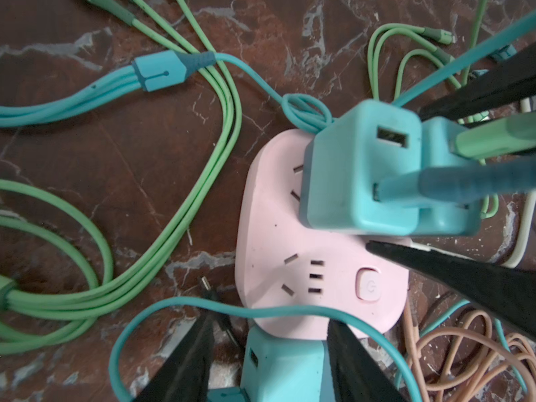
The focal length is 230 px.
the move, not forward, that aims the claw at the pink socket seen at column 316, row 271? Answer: Right: 1 inch, then up: 0 inches
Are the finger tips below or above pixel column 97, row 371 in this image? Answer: Above
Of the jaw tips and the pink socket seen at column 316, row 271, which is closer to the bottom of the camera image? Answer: The jaw tips
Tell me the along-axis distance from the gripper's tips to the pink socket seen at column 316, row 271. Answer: About 1 inch
